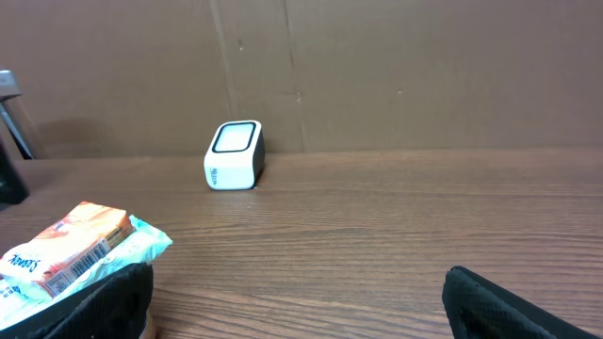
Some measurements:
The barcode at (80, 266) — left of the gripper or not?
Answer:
yes
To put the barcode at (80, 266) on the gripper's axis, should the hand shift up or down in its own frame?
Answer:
It's down in the gripper's frame.
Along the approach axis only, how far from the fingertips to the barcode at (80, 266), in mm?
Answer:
Roughly 91 millimetres.
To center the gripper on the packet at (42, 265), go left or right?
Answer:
Left, that's it.
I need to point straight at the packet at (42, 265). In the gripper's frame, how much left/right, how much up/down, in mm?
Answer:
It's 174 millimetres left and 74 millimetres down in the gripper's frame.
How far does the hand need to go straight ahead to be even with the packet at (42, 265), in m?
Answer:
About 0.087 metres, forward only.
